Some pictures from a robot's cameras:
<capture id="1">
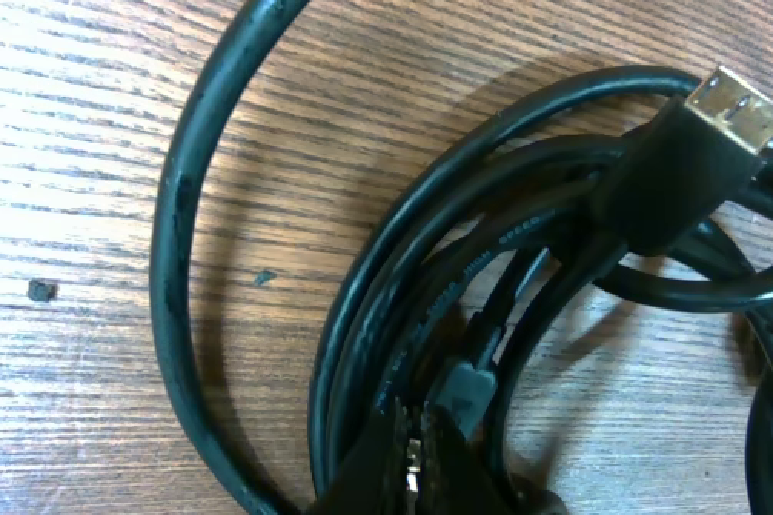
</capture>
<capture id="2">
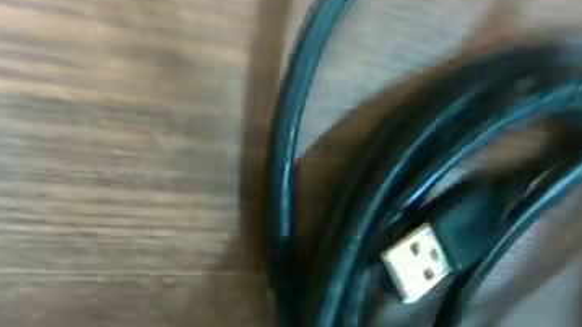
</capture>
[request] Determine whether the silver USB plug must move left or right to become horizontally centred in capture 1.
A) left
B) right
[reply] A)
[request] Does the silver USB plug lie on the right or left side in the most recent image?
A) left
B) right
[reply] B)
